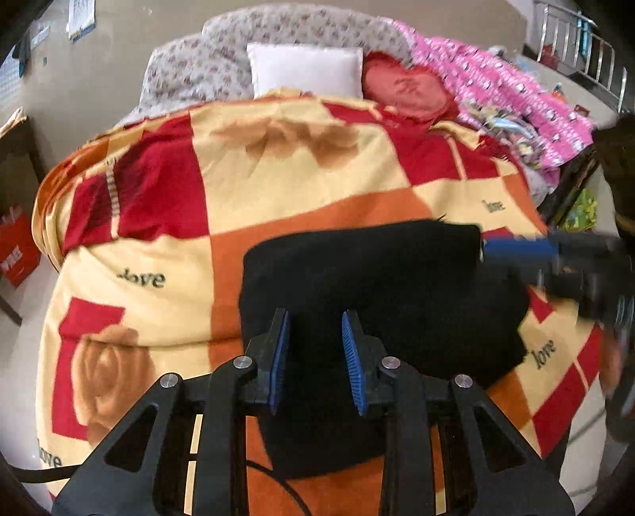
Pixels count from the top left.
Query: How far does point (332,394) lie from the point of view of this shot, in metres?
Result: Around 0.114 metres.
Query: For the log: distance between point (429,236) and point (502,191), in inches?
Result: roughly 13.7 inches
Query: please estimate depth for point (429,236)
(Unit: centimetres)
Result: That's 16.4 centimetres.
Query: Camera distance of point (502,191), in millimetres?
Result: Its depth is about 350 millimetres.
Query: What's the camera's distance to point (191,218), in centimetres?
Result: Close to 24.4 centimetres.
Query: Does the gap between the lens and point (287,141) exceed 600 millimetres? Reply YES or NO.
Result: NO
